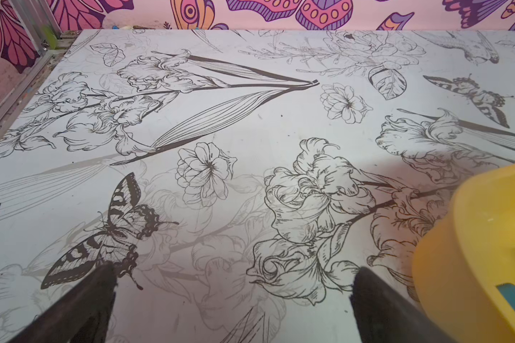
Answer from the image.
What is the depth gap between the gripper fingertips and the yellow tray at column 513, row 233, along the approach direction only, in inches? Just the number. 2.8
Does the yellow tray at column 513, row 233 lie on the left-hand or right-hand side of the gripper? right
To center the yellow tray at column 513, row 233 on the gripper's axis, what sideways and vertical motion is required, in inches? right: 8.1 and down: 2.0
